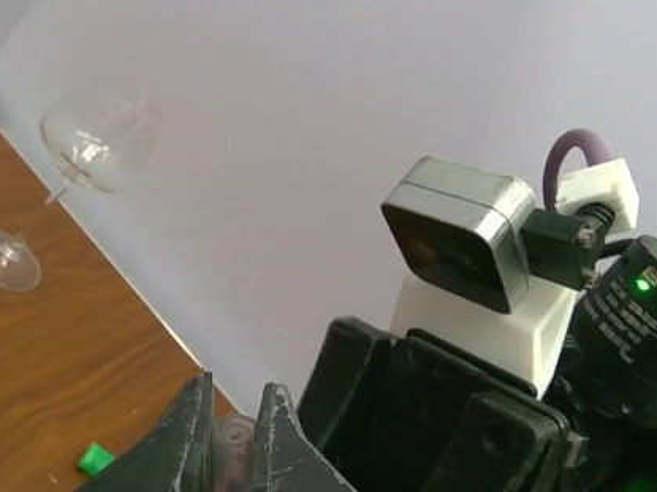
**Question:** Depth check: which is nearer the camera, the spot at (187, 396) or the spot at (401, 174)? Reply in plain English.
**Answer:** Of the spot at (187, 396) and the spot at (401, 174), nearest the camera position is the spot at (187, 396).

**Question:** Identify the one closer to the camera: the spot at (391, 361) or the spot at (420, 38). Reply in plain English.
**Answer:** Of the spot at (420, 38) and the spot at (391, 361), the one nearer the lens is the spot at (391, 361).

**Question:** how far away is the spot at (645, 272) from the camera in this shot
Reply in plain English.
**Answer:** The camera depth at the spot at (645, 272) is 0.228 m.

